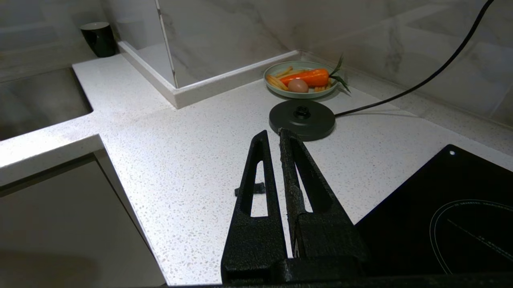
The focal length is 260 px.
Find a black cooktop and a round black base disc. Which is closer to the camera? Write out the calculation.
Black cooktop: at (435, 231), depth ~ 34.6 cm
Round black base disc: at (303, 116), depth ~ 53.6 cm
Comparison: 34.6 < 53.6
Answer: black cooktop
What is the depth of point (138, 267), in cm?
84.1
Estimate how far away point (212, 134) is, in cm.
53.3
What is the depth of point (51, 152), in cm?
51.3
